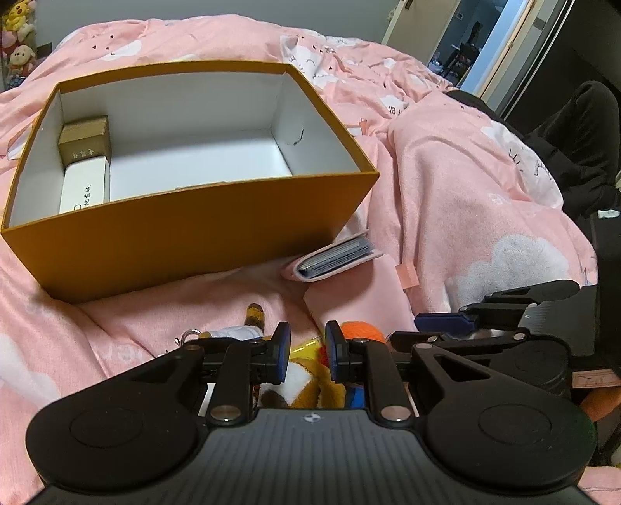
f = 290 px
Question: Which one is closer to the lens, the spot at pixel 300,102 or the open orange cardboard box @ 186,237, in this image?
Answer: the open orange cardboard box @ 186,237

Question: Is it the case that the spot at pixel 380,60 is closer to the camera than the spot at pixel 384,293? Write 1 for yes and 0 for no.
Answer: 0

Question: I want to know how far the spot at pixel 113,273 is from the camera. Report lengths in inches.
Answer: ~7.5 inches

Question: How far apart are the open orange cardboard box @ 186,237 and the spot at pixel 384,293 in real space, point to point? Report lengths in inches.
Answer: ~6.6 inches

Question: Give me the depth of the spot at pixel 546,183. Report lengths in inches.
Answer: ~14.4 inches

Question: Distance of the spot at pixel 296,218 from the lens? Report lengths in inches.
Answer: ~9.6 inches

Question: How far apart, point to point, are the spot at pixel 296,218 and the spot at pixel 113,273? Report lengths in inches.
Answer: ~6.3 inches

